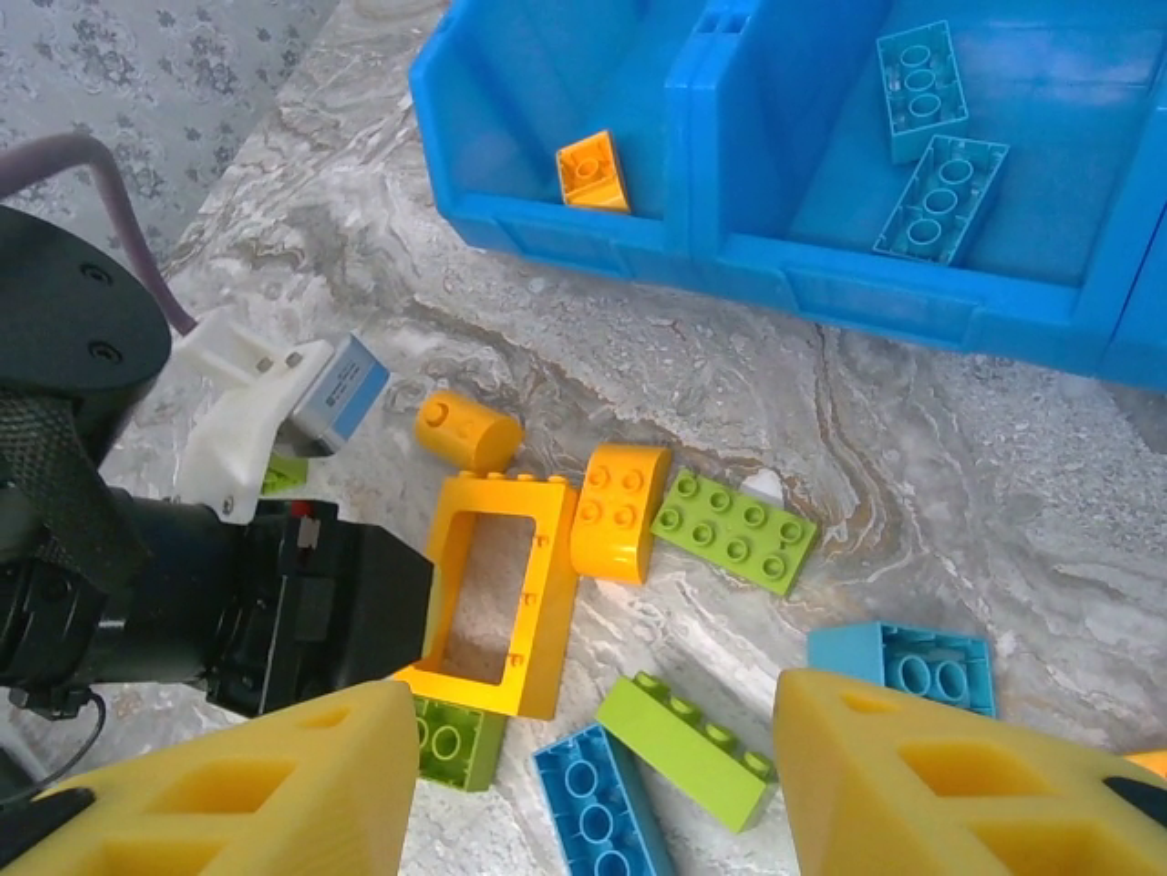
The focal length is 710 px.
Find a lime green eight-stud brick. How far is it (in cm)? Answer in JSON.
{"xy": [737, 530], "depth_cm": 29.7}
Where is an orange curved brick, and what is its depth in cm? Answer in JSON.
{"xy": [620, 511], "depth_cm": 30.6}
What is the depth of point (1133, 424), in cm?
26.1
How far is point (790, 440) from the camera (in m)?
0.31
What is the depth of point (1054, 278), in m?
0.29
